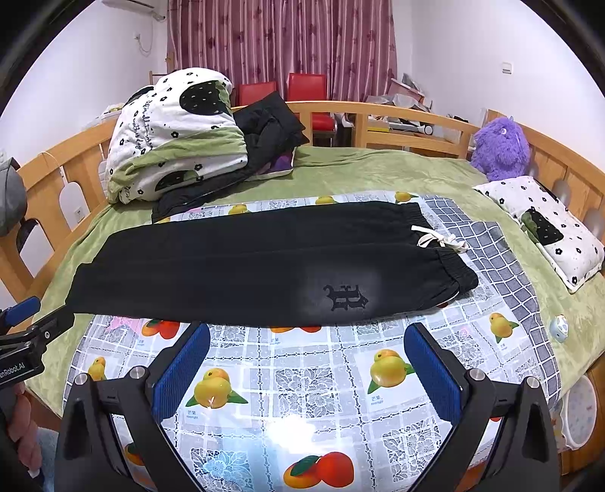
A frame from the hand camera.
### Find the dark logo and give the pixel.
(346, 297)

